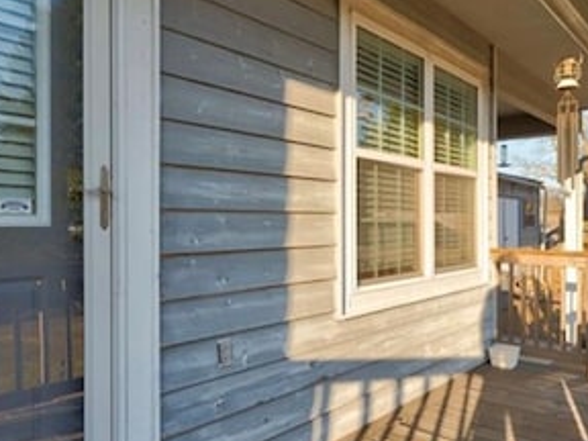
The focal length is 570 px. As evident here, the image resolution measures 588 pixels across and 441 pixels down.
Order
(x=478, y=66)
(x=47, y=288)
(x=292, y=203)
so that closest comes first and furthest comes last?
(x=47, y=288), (x=292, y=203), (x=478, y=66)

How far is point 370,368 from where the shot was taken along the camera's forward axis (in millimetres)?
2960

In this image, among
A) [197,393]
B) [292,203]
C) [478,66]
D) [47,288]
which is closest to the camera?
[47,288]

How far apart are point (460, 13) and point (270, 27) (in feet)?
6.05

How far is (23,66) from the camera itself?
1662mm

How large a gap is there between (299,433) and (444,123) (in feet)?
7.47

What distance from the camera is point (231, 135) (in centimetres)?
220

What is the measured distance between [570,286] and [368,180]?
302 centimetres

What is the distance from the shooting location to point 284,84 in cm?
246

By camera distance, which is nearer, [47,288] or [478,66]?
[47,288]

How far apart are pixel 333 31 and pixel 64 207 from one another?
1.58 meters

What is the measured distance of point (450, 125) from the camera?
12.8 feet

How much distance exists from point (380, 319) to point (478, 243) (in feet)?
5.08

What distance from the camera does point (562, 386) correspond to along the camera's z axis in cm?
359

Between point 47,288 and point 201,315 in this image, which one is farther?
point 201,315

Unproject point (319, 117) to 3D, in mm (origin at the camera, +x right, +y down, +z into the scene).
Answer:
(123, -478, 2648)

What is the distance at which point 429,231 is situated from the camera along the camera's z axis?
3.59m

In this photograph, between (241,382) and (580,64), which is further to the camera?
(580,64)

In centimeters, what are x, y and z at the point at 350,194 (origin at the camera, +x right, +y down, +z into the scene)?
(28, -13, 282)

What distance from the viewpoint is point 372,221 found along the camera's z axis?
3.09 m

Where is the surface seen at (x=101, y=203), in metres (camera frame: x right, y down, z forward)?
(-0.59, -0.05, 1.78)

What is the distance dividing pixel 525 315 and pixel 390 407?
1866 millimetres

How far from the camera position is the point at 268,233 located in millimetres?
2357
